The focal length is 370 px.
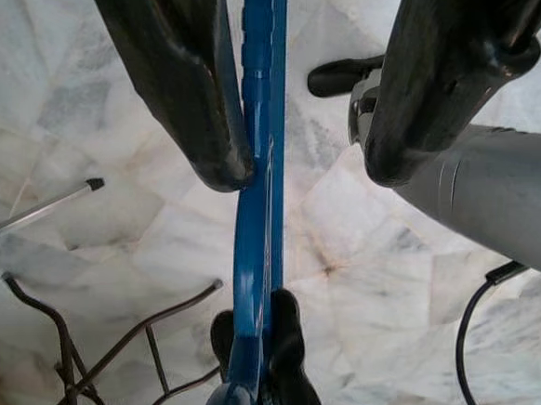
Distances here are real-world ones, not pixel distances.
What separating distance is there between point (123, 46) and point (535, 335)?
1.595m

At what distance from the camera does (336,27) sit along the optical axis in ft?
2.328

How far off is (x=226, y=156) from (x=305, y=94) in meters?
0.735

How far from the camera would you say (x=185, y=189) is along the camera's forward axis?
0.897 m

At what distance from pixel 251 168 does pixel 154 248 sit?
954 millimetres

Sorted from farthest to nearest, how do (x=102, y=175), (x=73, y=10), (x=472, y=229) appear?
1. (x=102, y=175)
2. (x=73, y=10)
3. (x=472, y=229)

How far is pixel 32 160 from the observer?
85.7 centimetres

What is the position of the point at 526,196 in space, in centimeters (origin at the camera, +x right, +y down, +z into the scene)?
(14.9, -0.4, 21.0)

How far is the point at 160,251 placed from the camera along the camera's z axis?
100.0 cm

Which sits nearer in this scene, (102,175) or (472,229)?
(472,229)

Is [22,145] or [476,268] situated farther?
[476,268]

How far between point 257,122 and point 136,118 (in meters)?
0.763

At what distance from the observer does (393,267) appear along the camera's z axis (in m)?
1.064

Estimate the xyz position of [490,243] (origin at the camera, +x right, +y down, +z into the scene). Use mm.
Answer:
(149, 28, 245)

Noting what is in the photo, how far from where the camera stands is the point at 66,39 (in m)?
0.718

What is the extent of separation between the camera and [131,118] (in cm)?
80.2

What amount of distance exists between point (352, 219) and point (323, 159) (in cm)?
19.9

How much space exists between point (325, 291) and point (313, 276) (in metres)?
0.078

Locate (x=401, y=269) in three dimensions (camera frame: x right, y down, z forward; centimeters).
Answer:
(38.2, 19.7, 106.7)

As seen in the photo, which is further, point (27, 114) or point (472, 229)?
point (27, 114)

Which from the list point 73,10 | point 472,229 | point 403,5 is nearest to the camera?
point 403,5

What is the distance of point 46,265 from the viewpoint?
1.024 m

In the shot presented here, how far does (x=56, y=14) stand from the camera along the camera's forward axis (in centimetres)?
69.4
